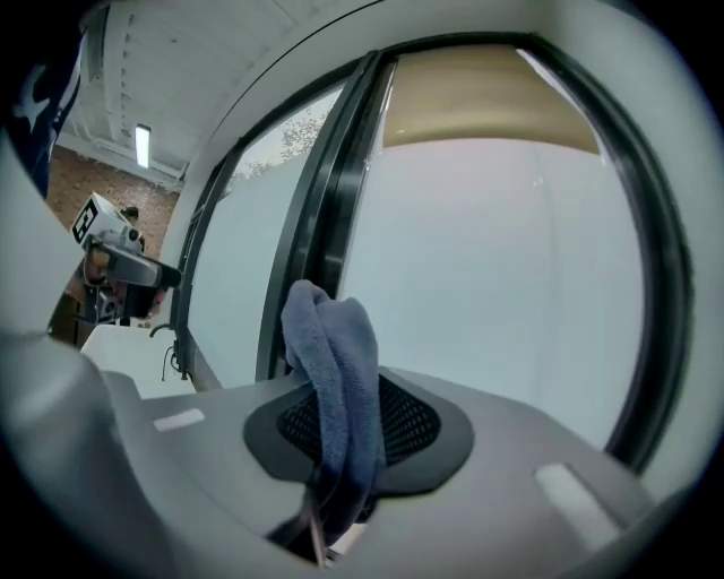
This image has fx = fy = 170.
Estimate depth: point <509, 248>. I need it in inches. 9.2 inches
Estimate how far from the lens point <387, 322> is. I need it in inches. 12.5 inches
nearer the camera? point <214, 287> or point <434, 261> point <434, 261>
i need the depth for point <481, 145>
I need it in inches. 10.7 inches
